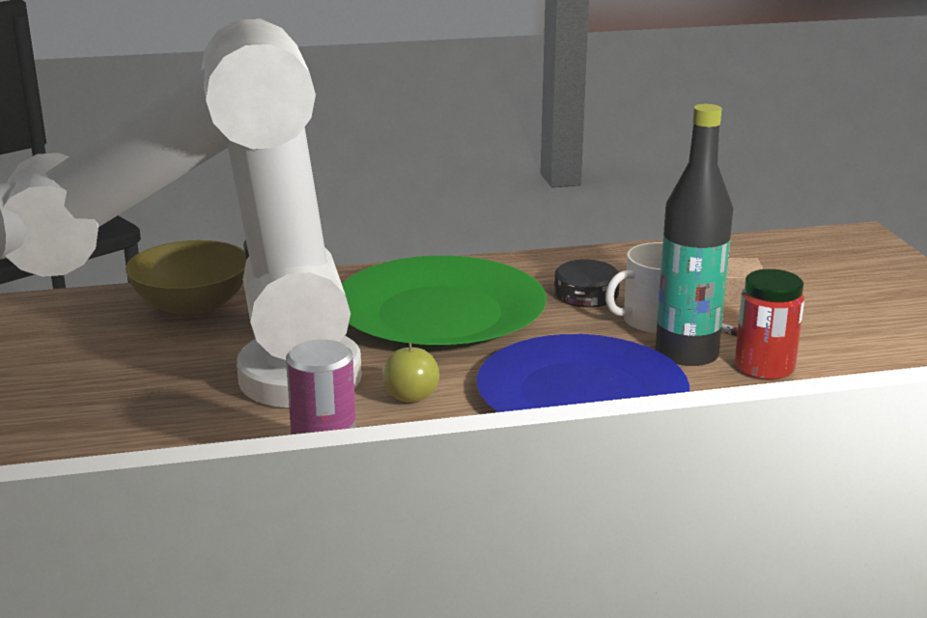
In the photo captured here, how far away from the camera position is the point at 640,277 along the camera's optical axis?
1.53 metres

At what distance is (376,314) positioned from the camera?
158.8 cm

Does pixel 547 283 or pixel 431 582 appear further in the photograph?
pixel 547 283

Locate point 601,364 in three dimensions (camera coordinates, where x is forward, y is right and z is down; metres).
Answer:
(1.468, 0.161, 0.065)

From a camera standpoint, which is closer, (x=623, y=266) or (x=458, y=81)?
(x=623, y=266)

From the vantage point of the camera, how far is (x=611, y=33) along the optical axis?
6003 millimetres

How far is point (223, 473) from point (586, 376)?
67.7 centimetres

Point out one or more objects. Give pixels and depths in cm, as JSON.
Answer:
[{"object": "bowl", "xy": [187, 272], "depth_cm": 167.2}, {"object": "jar", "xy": [770, 323], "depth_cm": 140.5}]

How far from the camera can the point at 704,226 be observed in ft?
4.58

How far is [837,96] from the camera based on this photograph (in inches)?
197.39

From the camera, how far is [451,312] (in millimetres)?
1596

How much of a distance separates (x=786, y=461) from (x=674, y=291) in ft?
1.73

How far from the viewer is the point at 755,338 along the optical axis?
4.658ft

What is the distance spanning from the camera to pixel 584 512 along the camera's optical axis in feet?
3.00

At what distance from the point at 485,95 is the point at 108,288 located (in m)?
3.50

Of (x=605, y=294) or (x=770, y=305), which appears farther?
(x=605, y=294)

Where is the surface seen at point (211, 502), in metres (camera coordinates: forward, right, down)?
(0.845, -0.170, 0.130)

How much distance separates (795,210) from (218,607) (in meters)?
3.24
